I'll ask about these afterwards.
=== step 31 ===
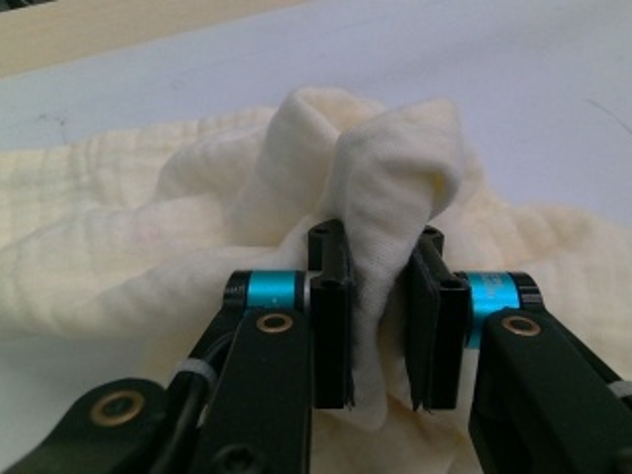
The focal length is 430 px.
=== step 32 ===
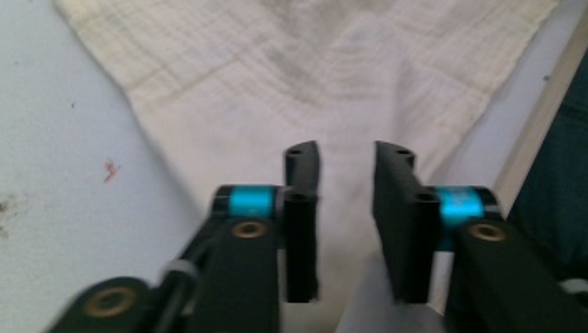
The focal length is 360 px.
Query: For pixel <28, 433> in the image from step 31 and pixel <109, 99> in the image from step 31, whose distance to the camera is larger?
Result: pixel <109, 99> in the image from step 31
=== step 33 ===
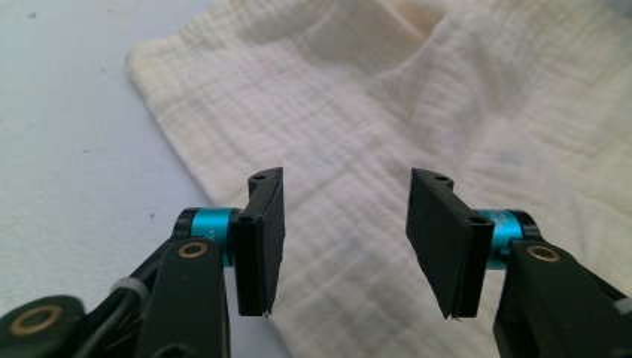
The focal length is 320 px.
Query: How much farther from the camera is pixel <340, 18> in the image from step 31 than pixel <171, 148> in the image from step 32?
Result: 1.4 inches
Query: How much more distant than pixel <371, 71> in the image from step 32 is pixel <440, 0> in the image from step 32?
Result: 1.2 inches
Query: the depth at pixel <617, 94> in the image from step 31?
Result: 7.7 inches
